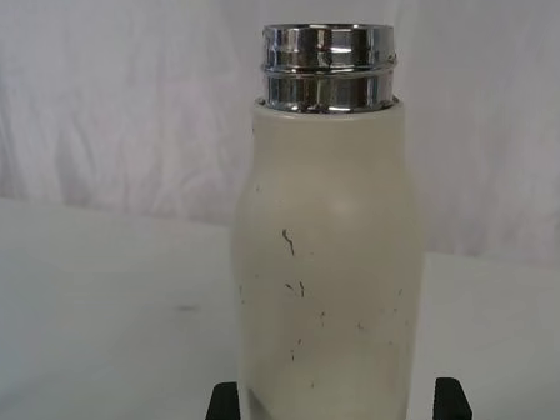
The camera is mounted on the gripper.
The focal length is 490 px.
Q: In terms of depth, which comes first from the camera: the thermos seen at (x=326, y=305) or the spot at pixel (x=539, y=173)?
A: thermos seen at (x=326, y=305)
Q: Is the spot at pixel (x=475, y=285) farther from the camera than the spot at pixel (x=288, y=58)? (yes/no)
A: Yes.
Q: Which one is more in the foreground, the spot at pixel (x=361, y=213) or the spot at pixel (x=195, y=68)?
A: spot at pixel (x=361, y=213)
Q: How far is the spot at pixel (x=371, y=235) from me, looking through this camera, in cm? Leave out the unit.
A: 14.0
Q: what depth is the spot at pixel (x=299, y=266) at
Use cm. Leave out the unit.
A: 13.9
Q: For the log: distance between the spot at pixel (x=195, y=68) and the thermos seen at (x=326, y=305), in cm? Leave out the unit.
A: 49.1
